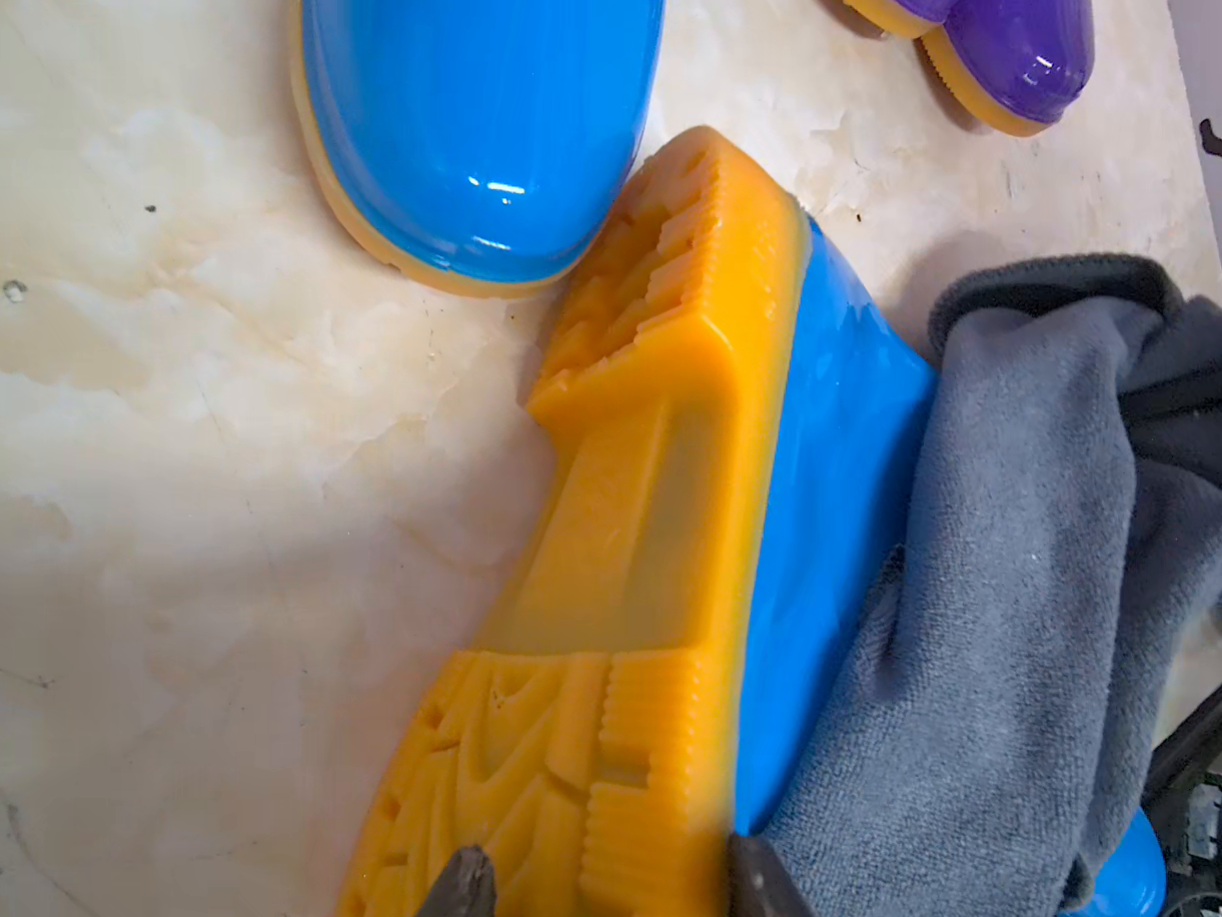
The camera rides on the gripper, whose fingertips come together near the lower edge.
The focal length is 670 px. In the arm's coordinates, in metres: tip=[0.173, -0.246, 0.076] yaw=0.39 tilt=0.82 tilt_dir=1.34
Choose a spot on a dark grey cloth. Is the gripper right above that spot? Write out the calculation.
Dark grey cloth: at (955, 811)
Going straight down, the gripper lands at: (598, 890)
Gap right in the picture ≈ 0.112 m
Gap up in the picture ≈ -0.006 m (as if seen from straight overhead; perspective puts the point's pixel above the landing spot)
Picture right, in the arm's axes = (cos(yaw), sin(yaw)) = (cos(0.39), sin(0.39)) = (0.925, 0.380)
Picture up, in the arm's axes = (-sin(yaw), cos(yaw)) = (-0.380, 0.925)
Move = gap right × picture right + gap up × picture up = 0.112 × (0.925, 0.380) + (-0.006) × (-0.380, 0.925) = (0.106, 0.037) m
New position = tip + move = (0.173, -0.246) + (0.106, 0.037) = (0.279, -0.209) m
Length of the move = √(0.106² + 0.037²) = 0.112 m
Lined up (within 0.02 m)? 0.112 ≥ 0.02, so no
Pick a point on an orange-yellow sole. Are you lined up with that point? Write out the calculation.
Orange-yellow sole: at (567, 752)
Going straight down, the gripper lands at: (598, 890)
Gap right in the picture ≈ -0.002 m
Gap up in the picture ≈ 0.017 m
Picture right, in the arm's axes = (cos(yaw), sin(yaw)) = (cos(0.39), sin(0.39)) = (0.925, 0.380)
Picture up, in the arm's axes = (-sin(yaw), cos(yaw)) = (-0.380, 0.925)
Move = gap right × picture right + gap up × picture up = -0.002 × (0.925, 0.380) + 0.017 × (-0.380, 0.925) = (-0.008, 0.015) m
New position = tip + move = (0.173, -0.246) + (-0.008, 0.015) = (0.165, -0.231) m
Length of the move = √((-0.008)² + 0.015²) = 0.017 m
Lined up (within 0.02 m)? 0.017 < 0.02, so yes
